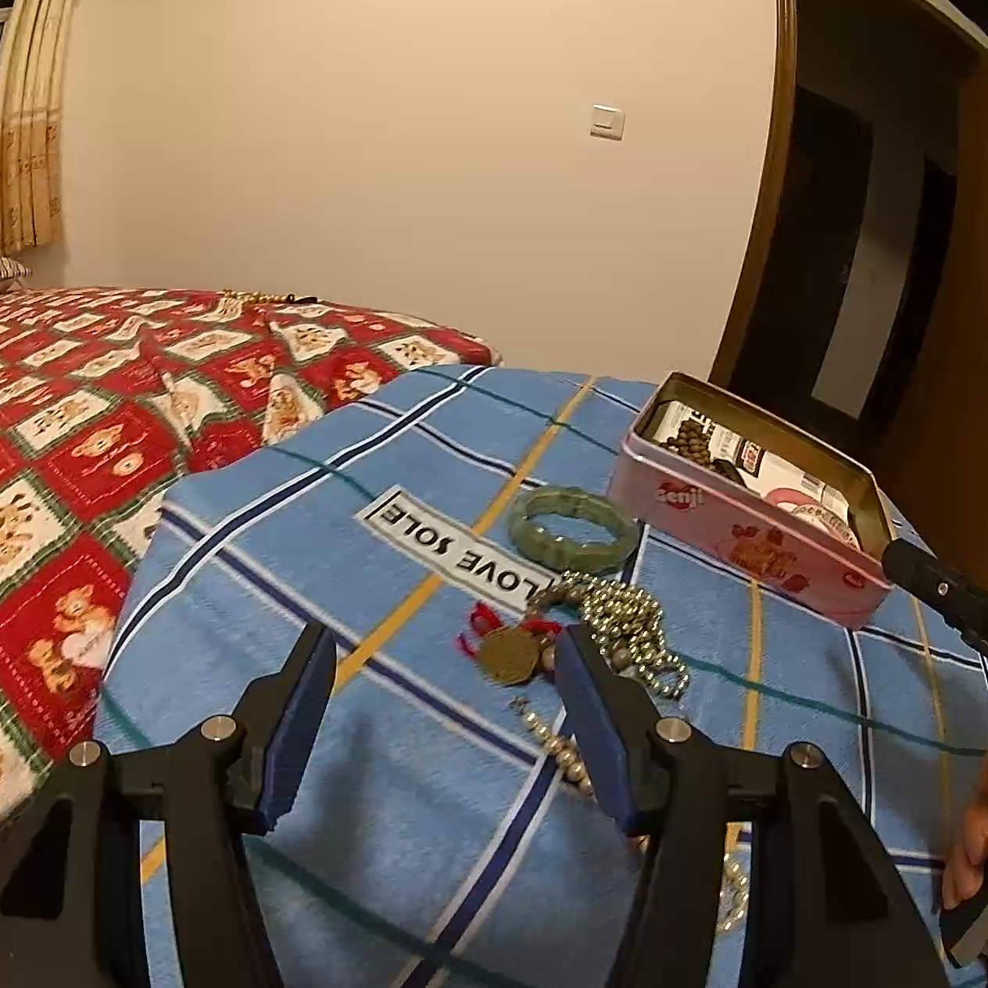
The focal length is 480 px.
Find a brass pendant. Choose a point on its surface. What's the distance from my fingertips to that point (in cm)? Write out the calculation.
Where the fingertips would meet: at (441, 636), depth ≈ 13.1 cm
Brass pendant: at (509, 654), depth ≈ 17.2 cm
Ahead = object depth - fingertip depth = 17.2 - 13.1 = 4.1 cm
Right of the fingertips ≈ 2.5 cm
Down from the fingertips ≈ 1.9 cm
Distance = √(ahead² + right² + down²) = √(4.1² + 2.5² + 1.9²) = 5.2 cm
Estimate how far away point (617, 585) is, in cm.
21.2
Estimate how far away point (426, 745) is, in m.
0.143
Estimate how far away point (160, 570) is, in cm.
17.4
